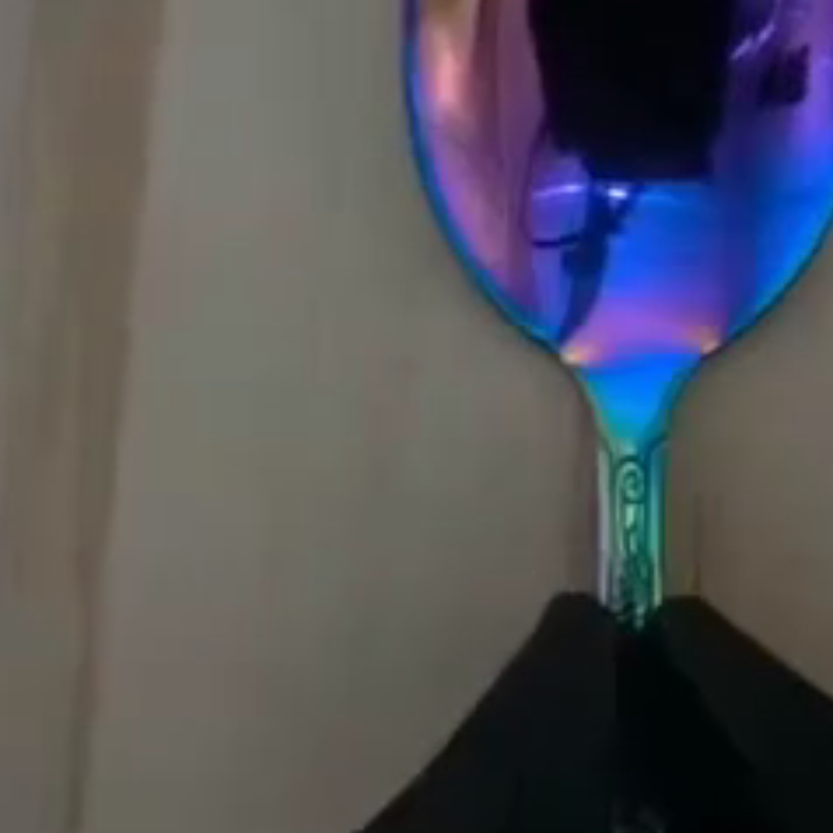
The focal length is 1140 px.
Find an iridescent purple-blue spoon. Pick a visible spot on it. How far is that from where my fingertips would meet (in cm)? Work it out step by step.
Where the fingertips would meet: at (644, 659), depth ≈ 11.0 cm
Iridescent purple-blue spoon: at (635, 82), depth ≈ 9.8 cm
Ahead = object depth − fingertip depth = 9.8 − 11.0 = -1.2 cm
Right of the fingertips ≈ -0.2 cm
Down from the fingertips ≈ -5.2 cm
Straight-line distance = √(ahead² + right² + down²) = √((-1.2)² + (-0.2)² + (-5.2)²) = 5.3 cm
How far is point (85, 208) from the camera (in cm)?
10.7
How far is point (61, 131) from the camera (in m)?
0.107
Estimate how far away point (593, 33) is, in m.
0.098
